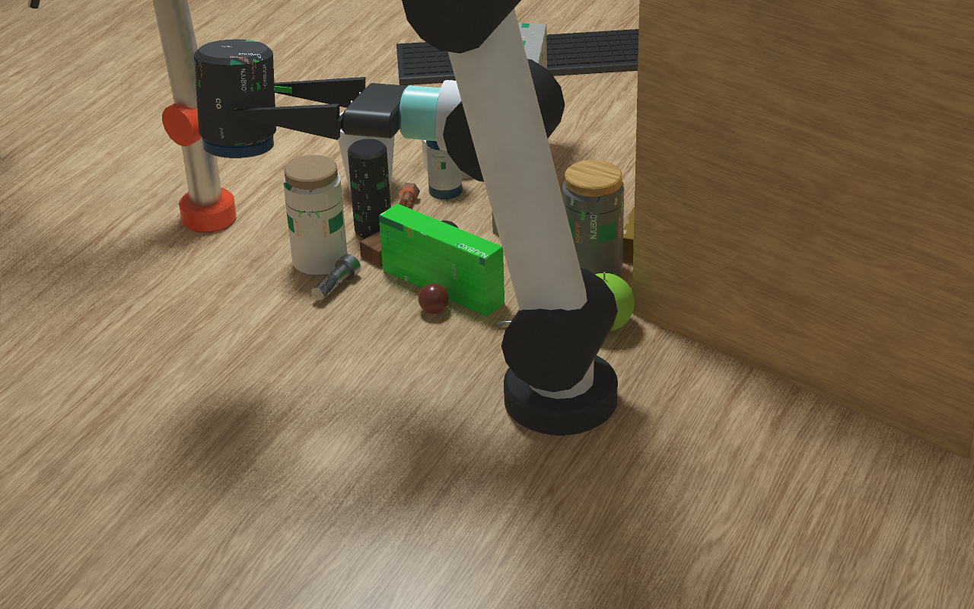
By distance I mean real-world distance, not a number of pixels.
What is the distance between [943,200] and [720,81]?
286 millimetres

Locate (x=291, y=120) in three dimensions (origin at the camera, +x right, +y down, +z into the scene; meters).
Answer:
(-0.218, -0.205, 1.842)

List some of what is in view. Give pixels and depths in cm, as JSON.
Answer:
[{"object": "can", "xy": [368, 184], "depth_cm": 223.2}, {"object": "jar", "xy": [314, 214], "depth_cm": 215.5}]

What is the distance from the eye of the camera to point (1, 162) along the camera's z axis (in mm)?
2499

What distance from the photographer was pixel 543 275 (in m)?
1.835

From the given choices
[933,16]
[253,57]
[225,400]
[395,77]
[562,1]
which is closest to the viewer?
[933,16]

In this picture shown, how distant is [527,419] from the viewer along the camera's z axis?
1.922 m

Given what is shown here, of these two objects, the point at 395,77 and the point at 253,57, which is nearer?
the point at 253,57

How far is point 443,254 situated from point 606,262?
21.4 centimetres

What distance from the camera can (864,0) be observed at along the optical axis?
1681 mm

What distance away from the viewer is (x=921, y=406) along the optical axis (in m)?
1.874

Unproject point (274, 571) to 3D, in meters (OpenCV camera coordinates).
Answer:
(-0.225, 0.282, 1.750)

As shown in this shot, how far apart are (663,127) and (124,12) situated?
1.347 metres

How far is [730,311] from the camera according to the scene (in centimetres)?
200.5

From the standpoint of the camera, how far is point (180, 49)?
217.5 centimetres

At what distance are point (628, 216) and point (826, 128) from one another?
56.3cm

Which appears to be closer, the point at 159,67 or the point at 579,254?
the point at 579,254

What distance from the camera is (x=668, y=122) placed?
193.1 cm
